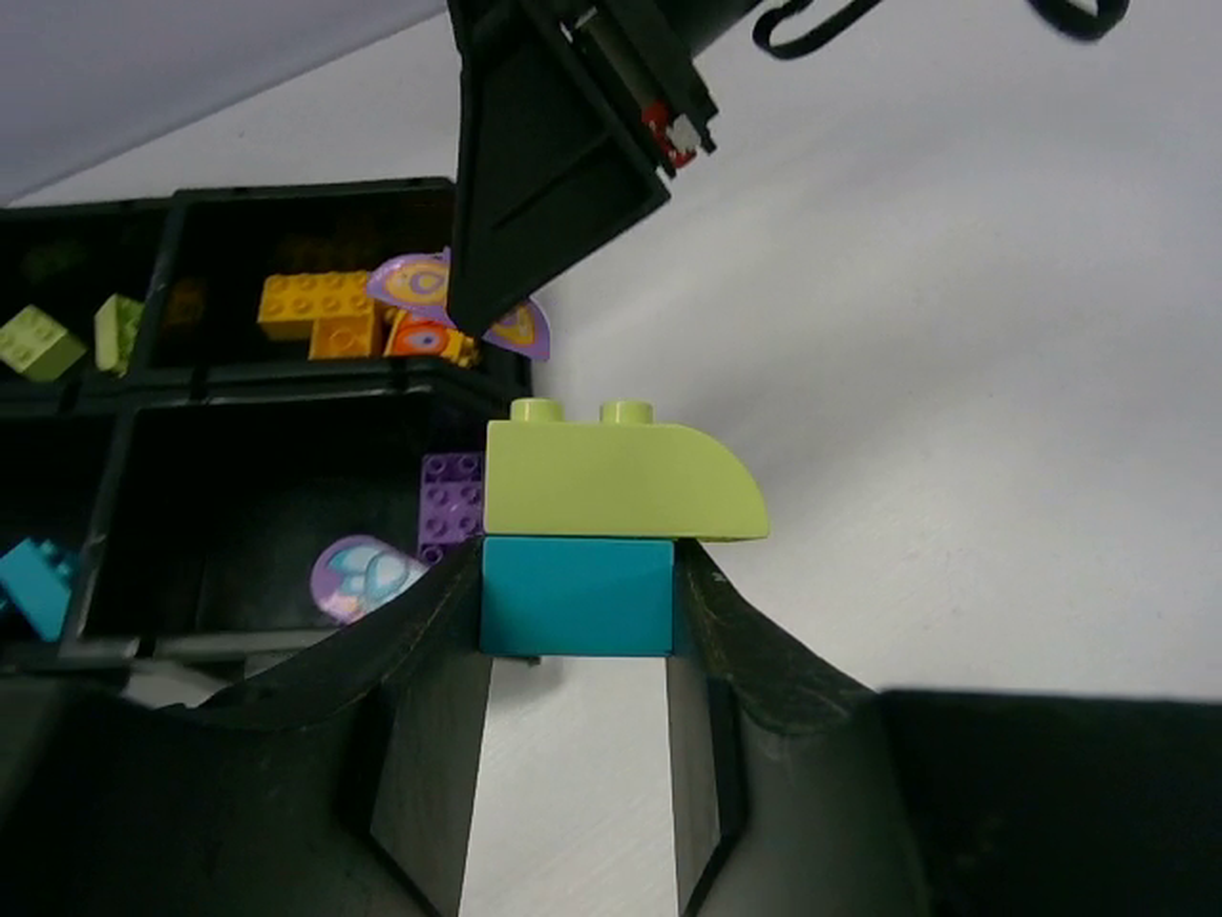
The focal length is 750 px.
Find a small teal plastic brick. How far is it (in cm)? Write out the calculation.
Location: (562, 597)
Endpoints: (577, 539), (577, 654)
Span in the image = 654 - 539 = 115 px
True span: about 1.8 cm
Distance from the camera = focal length * true span / span in the image = 750 * 1.8 / 115 = 11.7 cm
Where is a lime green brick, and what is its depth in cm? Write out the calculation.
Location: (625, 476)
Endpoints: (488, 466), (749, 472)
Span in the image = sqrt((749 - 488)^2 + (472 - 466)^2) = 261 px
True span: about 4.3 cm
Distance from the camera = focal length * true span / span in the image = 750 * 4.3 / 261 = 12.4 cm
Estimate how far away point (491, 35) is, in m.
0.18
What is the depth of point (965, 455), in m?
0.39
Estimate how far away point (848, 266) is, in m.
0.44
